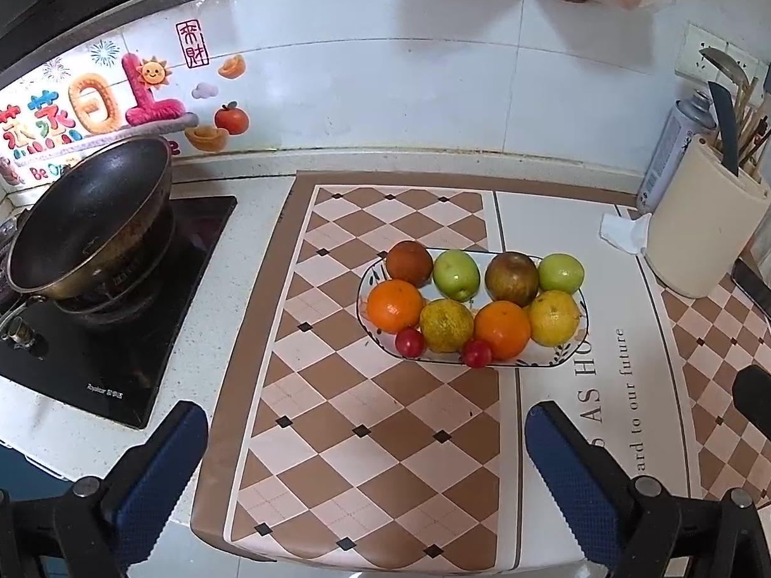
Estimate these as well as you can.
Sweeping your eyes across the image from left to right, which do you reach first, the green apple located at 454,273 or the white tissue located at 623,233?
the green apple
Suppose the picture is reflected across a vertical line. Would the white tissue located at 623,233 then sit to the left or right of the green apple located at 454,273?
left
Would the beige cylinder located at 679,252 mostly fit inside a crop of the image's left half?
no
